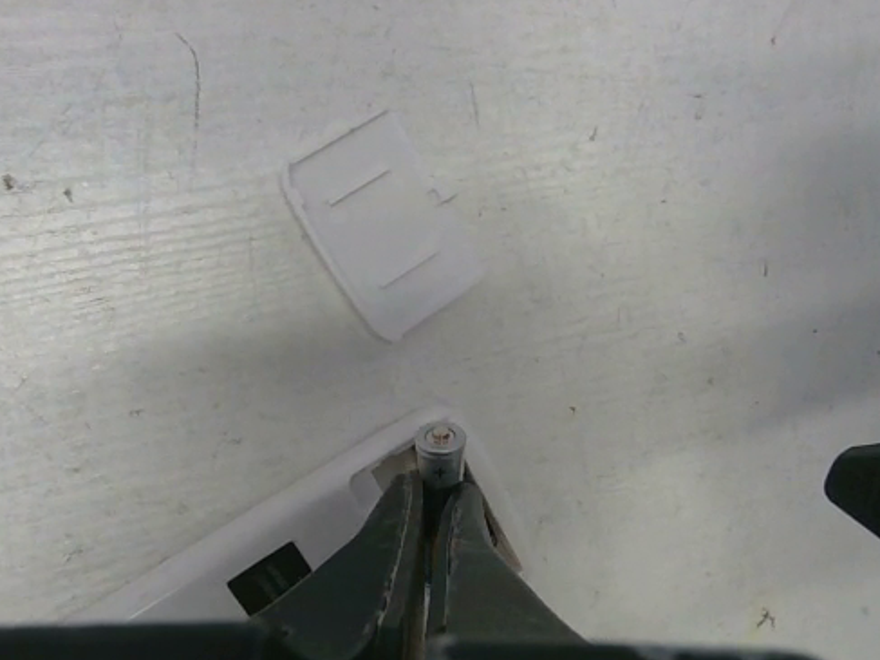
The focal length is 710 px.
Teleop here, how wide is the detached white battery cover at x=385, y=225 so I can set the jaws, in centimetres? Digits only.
3.4
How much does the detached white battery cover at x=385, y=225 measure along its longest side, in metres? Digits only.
0.049
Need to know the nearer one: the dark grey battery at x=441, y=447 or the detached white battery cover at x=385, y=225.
dark grey battery
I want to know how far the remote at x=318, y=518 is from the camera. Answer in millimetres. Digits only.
164
